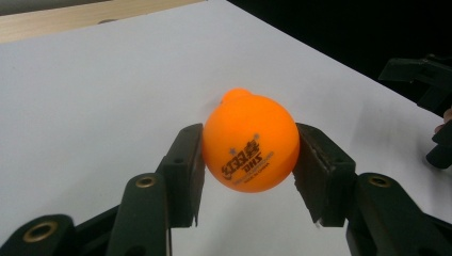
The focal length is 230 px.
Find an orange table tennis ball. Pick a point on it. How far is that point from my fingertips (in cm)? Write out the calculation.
Where the fingertips would meet: pixel (245, 143), depth ≈ 11.4 cm
Orange table tennis ball: pixel (249, 132), depth ≈ 6.9 cm
Forward = object depth - fingertip depth = 6.9 - 11.4 = -4.5 cm
Right of the fingertips ≈ -0.2 cm
Down from the fingertips ≈ -0.6 cm
Straight-line distance = √(forward² + right² + down²) = √((-4.5)² + (-0.2)² + (-0.6)²) = 4.5 cm
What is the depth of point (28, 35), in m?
0.311
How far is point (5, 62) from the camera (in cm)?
24.0
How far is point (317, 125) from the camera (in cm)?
29.9
